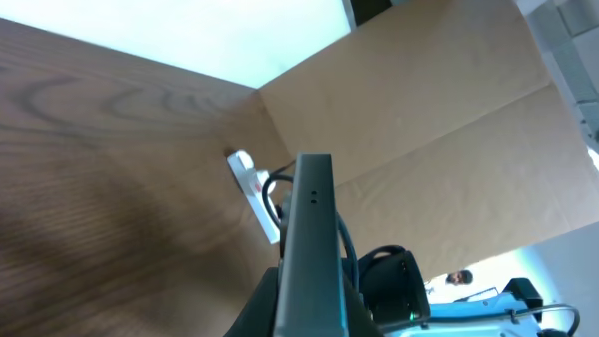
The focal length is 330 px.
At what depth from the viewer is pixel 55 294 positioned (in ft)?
0.93

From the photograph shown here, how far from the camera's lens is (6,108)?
0.32 meters

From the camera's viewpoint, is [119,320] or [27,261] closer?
[27,261]

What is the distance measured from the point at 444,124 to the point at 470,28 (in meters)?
0.27

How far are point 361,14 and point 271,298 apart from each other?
1058 mm

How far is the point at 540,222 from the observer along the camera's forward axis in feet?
2.97

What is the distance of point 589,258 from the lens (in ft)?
9.21

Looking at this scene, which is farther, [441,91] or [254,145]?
[441,91]

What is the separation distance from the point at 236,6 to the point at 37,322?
52.2 cm

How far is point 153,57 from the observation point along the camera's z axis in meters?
0.60

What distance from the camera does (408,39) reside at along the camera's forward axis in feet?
3.11

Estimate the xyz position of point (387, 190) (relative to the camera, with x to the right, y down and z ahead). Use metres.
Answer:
(0.280, 0.070, 1.028)

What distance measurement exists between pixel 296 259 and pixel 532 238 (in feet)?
3.58

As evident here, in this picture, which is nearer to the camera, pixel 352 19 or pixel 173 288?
pixel 173 288

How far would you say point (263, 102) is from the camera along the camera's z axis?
3.646ft

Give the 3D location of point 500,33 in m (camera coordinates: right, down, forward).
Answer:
(0.550, -0.369, 0.872)

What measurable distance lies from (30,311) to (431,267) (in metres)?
1.00

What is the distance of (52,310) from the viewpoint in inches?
10.86

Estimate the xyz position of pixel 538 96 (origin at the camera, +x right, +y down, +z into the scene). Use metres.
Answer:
(0.652, -0.196, 0.866)

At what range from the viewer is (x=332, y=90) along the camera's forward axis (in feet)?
3.40

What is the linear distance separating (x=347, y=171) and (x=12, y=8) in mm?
863

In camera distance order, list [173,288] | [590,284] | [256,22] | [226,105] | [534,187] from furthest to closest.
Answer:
1. [590,284]
2. [534,187]
3. [226,105]
4. [256,22]
5. [173,288]

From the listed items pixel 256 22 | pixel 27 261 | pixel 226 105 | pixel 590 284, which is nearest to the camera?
pixel 27 261
